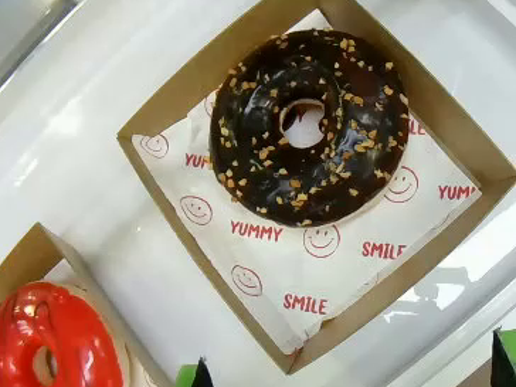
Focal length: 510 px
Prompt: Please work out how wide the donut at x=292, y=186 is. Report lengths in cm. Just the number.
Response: 8.8

